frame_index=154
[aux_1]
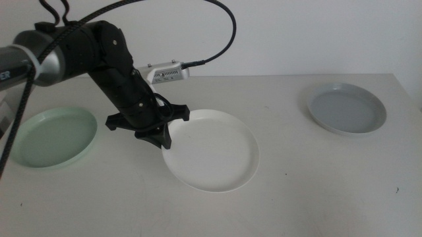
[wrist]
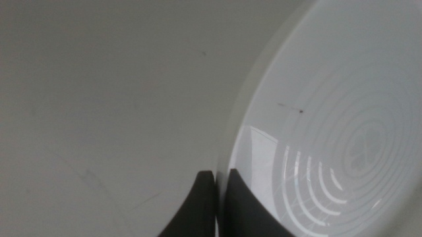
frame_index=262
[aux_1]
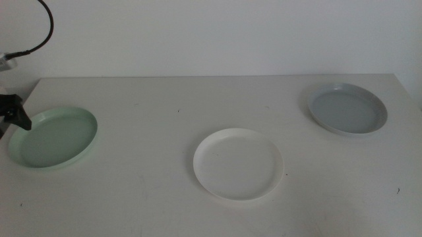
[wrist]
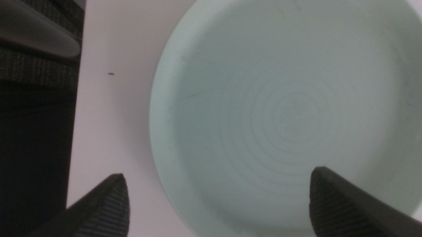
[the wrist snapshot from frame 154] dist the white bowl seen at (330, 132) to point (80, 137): 136 mm
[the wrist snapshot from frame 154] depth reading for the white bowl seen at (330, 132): 133 mm
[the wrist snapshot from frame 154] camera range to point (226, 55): 189 mm
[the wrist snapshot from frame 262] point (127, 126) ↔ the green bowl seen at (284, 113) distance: 99 mm
